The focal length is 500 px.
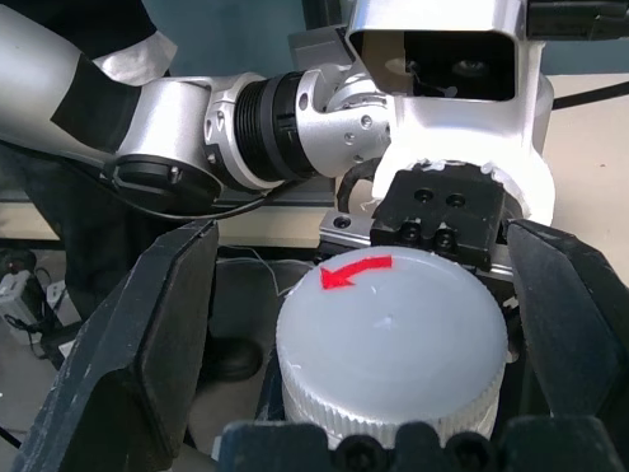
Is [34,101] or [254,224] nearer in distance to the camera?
[34,101]

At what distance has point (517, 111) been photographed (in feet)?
0.608

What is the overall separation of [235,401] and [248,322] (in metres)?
0.169

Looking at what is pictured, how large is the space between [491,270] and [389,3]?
93 mm

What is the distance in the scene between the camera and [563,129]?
515 mm

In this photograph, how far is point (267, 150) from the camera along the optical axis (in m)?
0.306

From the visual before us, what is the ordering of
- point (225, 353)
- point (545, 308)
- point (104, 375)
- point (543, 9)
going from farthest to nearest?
point (225, 353) → point (543, 9) → point (545, 308) → point (104, 375)

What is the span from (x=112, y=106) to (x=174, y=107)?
0.140 feet

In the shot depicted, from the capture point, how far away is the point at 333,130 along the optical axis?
0.278 m

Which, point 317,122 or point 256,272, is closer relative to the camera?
point 317,122

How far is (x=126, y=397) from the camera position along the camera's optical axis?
0.262 ft

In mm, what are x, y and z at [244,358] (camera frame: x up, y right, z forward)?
(-241, -139, 1012)

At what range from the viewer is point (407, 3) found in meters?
0.154

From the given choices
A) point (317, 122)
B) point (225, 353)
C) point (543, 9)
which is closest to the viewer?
point (543, 9)

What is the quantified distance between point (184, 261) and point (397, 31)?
10.5cm

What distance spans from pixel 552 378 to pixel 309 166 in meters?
0.226

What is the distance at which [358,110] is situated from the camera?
267mm

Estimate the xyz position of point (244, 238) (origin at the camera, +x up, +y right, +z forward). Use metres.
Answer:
(-0.005, -0.163, 1.175)

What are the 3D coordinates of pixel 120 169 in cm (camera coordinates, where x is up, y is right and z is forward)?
(4.2, -12.3, 31.6)

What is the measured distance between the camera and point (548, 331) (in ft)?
0.333

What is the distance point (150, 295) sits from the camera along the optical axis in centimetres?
8.9

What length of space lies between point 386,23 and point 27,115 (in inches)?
9.32

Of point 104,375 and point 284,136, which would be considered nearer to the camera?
point 104,375
